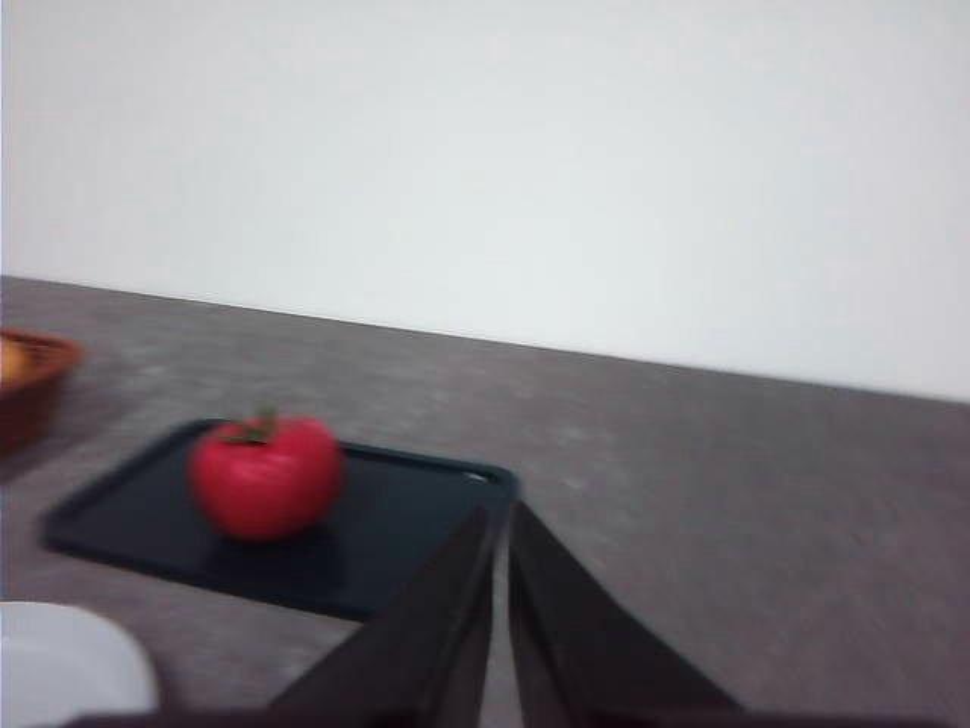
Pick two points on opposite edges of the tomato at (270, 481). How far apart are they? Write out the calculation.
Physical size ≈ 7.4 cm
Opposite edges: (250, 418), (287, 534)
Size in the image = √((287 − 250)² + (534 − 418)²) = 122 px
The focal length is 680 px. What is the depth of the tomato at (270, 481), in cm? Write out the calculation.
Depth = focal length × physical size / size in the image = 680 × 7.4 / 122 = 41.2 cm
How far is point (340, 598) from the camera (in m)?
0.369
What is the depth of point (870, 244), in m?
0.652
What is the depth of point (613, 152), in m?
0.674
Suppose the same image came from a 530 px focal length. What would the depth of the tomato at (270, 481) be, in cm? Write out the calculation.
Depth = focal length × physical size / size in the image = 530 × 7.4 / 122 = 32.1 cm
